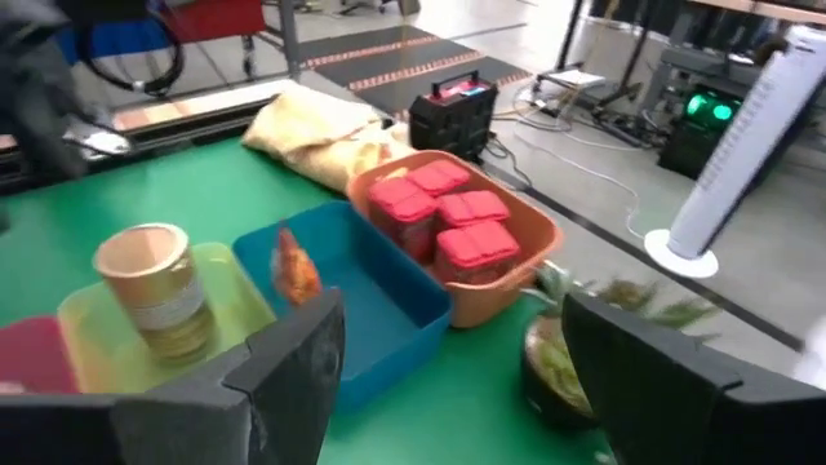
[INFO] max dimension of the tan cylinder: 11.3 centimeters.
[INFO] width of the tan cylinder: 5.6 centimeters.
